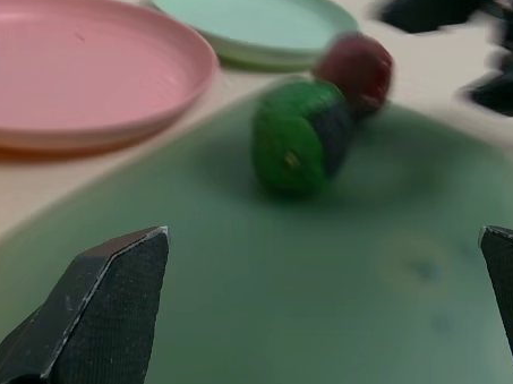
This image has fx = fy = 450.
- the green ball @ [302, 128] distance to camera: 0.211 m
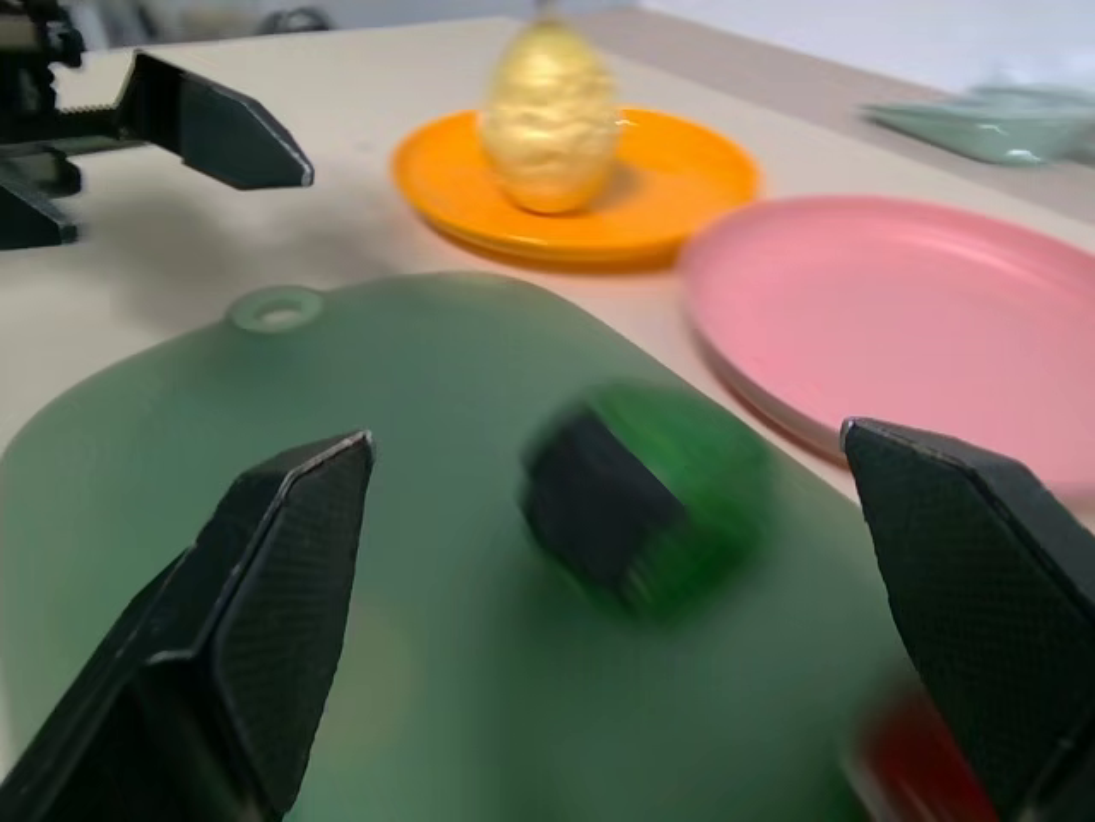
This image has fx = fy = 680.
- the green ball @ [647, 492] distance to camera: 0.146 m
